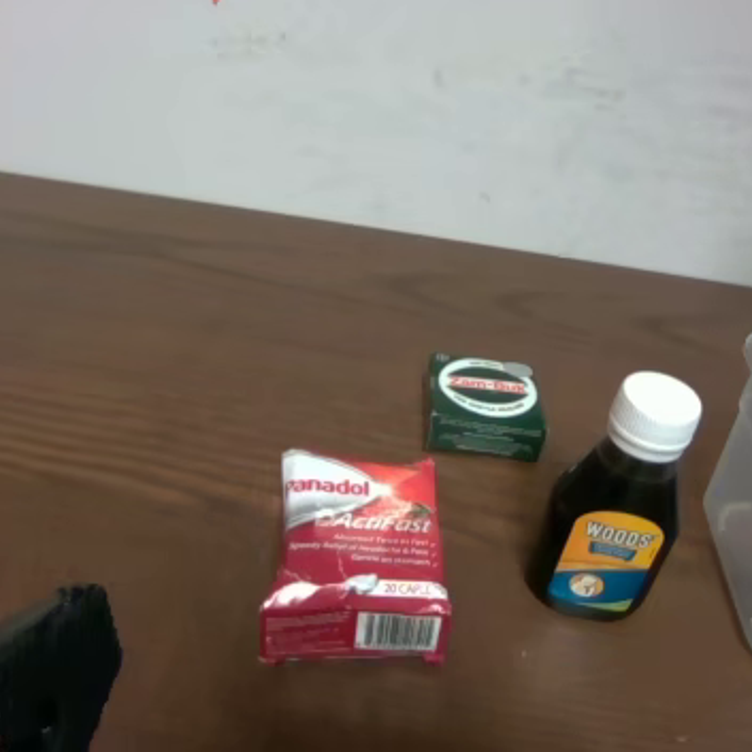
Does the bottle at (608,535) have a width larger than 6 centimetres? no
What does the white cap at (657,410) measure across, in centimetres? It's about 2.8 centimetres across.
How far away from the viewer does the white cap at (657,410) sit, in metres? Depth: 0.239 metres.
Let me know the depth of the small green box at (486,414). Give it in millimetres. I'd estimate 366 millimetres.
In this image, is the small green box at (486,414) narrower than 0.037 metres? no
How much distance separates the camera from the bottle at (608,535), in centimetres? Looks like 26.7 centimetres.
